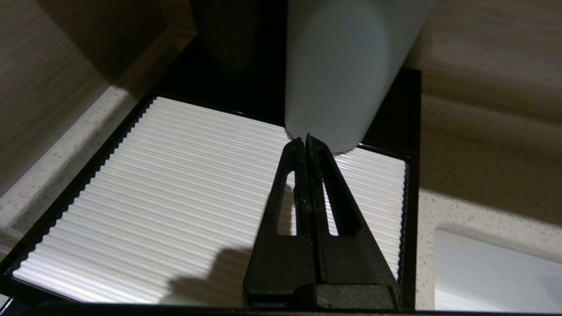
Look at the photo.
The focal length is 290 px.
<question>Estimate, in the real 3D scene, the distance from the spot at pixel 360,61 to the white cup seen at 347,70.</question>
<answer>about 8 millimeters</answer>
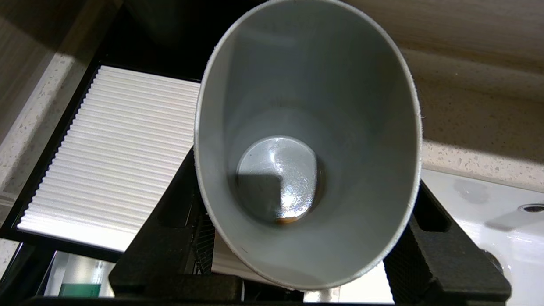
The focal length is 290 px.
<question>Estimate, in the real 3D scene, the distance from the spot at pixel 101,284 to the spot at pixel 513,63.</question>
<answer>about 432 millimeters</answer>
